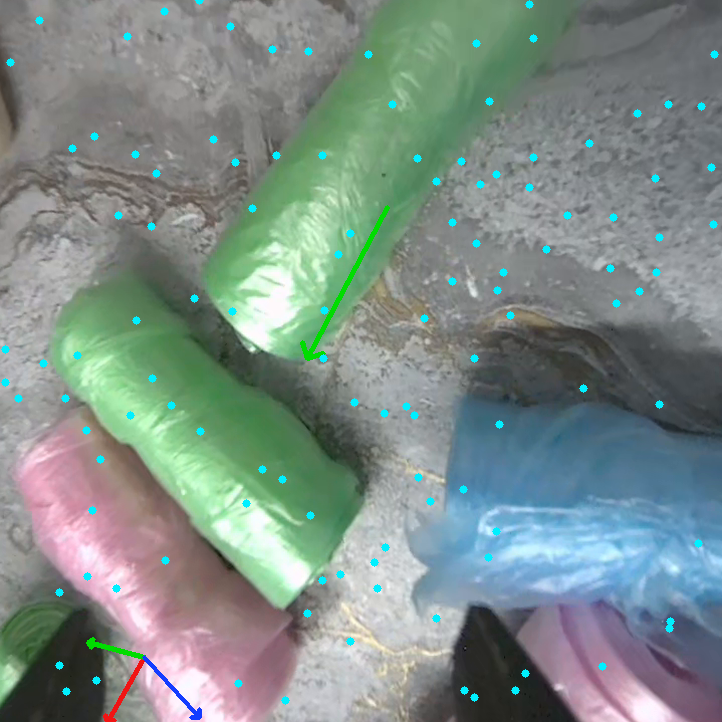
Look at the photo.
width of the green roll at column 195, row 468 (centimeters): 3.6
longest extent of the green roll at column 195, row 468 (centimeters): 10.0
